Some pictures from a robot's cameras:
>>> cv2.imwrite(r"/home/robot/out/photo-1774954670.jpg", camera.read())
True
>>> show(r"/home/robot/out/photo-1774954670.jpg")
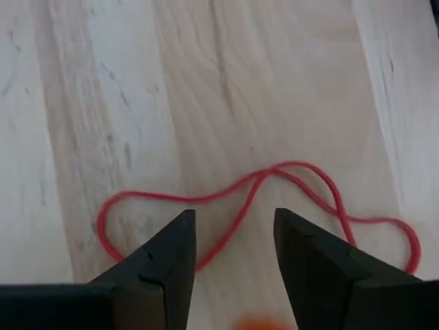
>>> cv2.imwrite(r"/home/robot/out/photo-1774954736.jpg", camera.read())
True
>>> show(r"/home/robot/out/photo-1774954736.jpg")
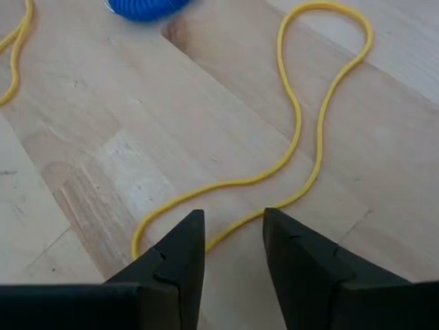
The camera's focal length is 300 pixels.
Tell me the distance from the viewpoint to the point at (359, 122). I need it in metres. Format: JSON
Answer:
{"answer_m": 0.105}
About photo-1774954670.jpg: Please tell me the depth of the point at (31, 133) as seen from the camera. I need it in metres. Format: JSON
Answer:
{"answer_m": 0.109}
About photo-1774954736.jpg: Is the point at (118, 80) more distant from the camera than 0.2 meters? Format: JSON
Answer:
{"answer": false}
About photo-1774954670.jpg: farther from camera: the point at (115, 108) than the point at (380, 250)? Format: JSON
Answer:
{"answer": false}
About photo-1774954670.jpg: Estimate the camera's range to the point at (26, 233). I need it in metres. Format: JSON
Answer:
{"answer_m": 0.105}
